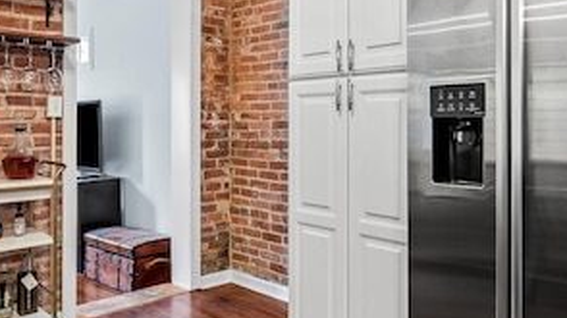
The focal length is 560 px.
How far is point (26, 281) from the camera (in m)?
3.105
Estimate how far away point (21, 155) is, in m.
2.965
